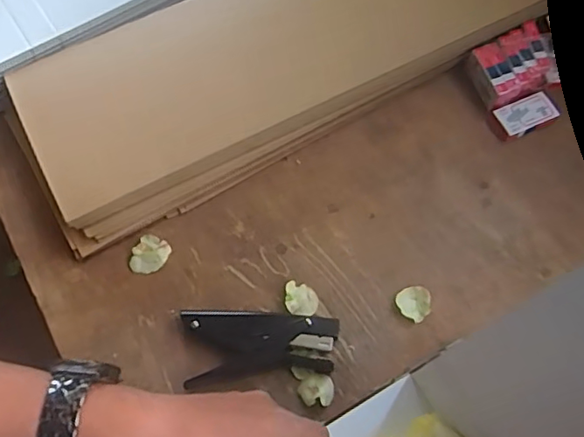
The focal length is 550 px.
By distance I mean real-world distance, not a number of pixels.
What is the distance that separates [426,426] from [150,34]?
51.2 cm

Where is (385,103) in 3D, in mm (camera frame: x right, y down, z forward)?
(111, -137, 660)

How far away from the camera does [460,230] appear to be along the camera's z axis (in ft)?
1.948

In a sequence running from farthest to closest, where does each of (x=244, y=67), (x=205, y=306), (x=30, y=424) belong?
(x=244, y=67) → (x=205, y=306) → (x=30, y=424)

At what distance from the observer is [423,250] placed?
0.586 metres

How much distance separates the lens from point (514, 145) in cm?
63.3

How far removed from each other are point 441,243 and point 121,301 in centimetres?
33.7

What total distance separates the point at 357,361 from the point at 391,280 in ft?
0.301

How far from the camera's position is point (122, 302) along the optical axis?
1.836ft

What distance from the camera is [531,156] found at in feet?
2.042

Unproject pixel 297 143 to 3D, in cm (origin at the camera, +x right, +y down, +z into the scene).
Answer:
(0.6, -8.4, 62.4)

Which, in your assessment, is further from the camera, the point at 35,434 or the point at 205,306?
the point at 205,306

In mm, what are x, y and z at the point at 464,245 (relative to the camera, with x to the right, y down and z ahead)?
(183, 28, 585)

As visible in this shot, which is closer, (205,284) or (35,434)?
(35,434)

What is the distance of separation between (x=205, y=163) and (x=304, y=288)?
6.55 inches

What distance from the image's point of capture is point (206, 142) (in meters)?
0.581

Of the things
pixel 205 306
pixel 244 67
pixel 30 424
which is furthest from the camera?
pixel 244 67

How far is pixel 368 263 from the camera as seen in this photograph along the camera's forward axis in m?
0.583

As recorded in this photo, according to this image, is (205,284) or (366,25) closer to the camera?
(205,284)

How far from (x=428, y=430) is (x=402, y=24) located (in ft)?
1.440

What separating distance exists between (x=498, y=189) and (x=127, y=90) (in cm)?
42.7

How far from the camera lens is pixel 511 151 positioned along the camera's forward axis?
0.631 meters

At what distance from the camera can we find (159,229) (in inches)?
23.55
